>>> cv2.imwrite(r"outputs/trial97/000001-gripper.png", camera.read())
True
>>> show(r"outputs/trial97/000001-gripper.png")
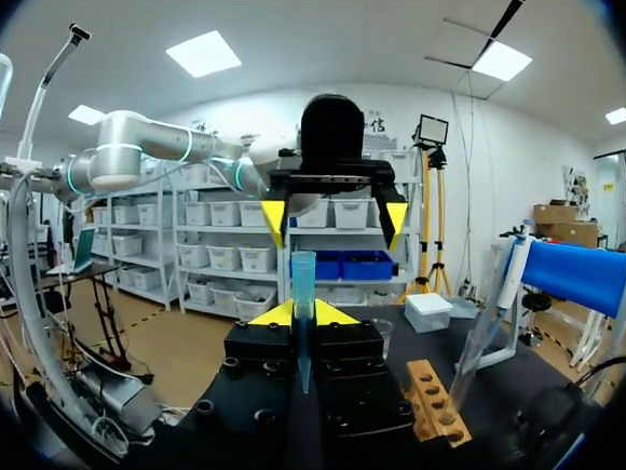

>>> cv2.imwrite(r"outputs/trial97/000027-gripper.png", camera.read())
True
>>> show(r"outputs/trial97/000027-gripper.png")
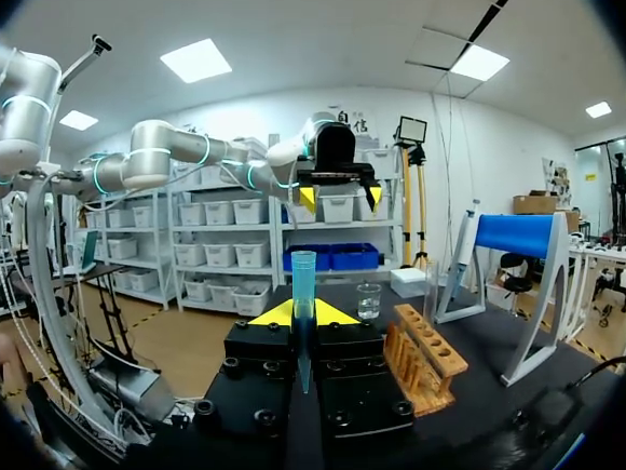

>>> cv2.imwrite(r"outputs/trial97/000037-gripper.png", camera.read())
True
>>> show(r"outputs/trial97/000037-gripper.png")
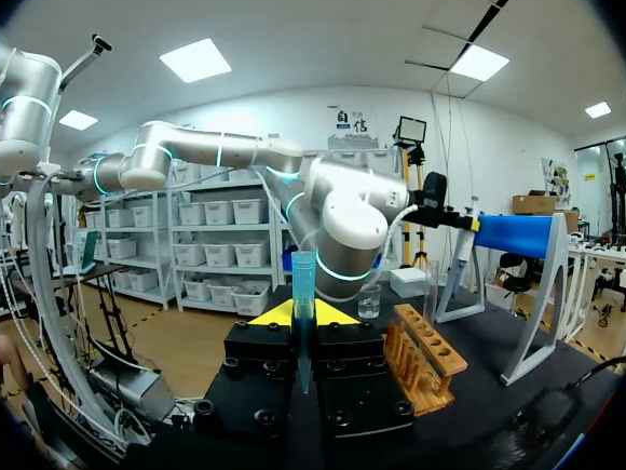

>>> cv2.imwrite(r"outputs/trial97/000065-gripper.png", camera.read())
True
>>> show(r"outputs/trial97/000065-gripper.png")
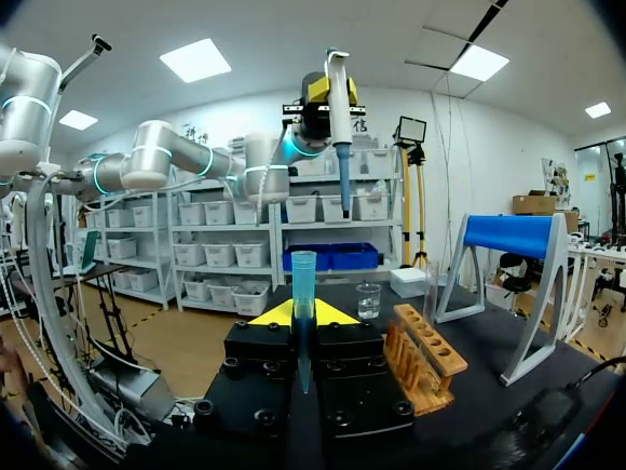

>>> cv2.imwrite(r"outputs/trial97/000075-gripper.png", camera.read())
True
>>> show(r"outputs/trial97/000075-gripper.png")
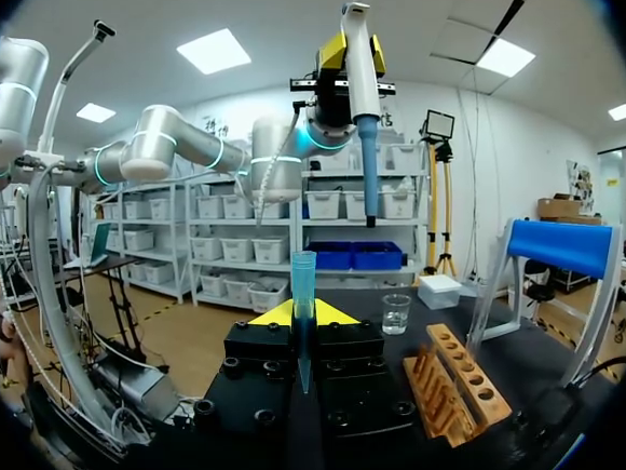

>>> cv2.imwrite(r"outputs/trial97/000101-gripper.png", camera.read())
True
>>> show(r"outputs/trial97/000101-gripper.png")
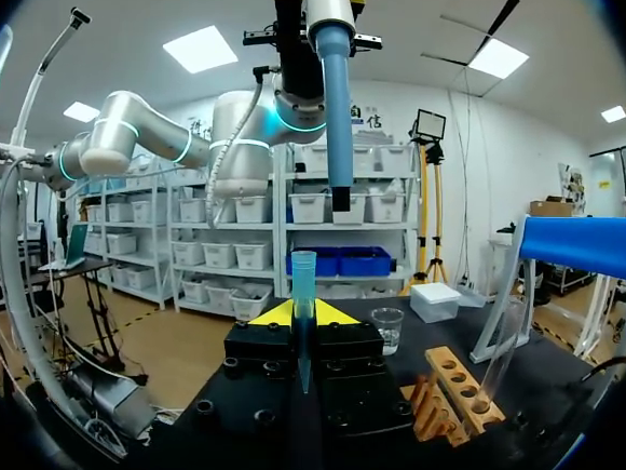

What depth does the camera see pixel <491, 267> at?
Relative to the camera, pixel <491, 267> sits at a depth of 6.7 feet.

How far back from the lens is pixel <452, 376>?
From the look of it, pixel <452, 376> is 0.6 feet from the camera.

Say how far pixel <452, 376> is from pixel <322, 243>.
The Euclidean distance from pixel <452, 376> to pixel <322, 243> measures 7.2 feet.

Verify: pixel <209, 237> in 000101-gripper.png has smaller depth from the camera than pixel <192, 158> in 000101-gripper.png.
Nope

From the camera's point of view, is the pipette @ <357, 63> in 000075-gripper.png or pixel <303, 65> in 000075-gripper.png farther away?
Measured from the camera, the farther of pixel <303, 65> in 000075-gripper.png and the pipette @ <357, 63> in 000075-gripper.png is pixel <303, 65> in 000075-gripper.png.

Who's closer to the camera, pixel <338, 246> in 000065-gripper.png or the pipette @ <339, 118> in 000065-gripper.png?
In the depth comparison of pixel <338, 246> in 000065-gripper.png and the pipette @ <339, 118> in 000065-gripper.png, the closer one is the pipette @ <339, 118> in 000065-gripper.png.

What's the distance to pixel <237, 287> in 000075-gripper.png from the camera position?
From the lens, pixel <237, 287> in 000075-gripper.png is about 6.9 feet away.

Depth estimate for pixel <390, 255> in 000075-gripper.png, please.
The depth of pixel <390, 255> in 000075-gripper.png is 5.9 feet.

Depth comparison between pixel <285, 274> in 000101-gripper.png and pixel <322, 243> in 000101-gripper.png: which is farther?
Of pixel <285, 274> in 000101-gripper.png and pixel <322, 243> in 000101-gripper.png, the more remote from the camera is pixel <322, 243> in 000101-gripper.png.

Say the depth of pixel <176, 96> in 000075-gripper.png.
The image puts pixel <176, 96> in 000075-gripper.png at a depth of 7.5 feet.

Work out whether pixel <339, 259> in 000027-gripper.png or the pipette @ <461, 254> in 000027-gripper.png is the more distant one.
Depth comparison of pixel <339, 259> in 000027-gripper.png and the pipette @ <461, 254> in 000027-gripper.png: the farther is pixel <339, 259> in 000027-gripper.png.

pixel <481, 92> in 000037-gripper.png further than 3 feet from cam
Yep

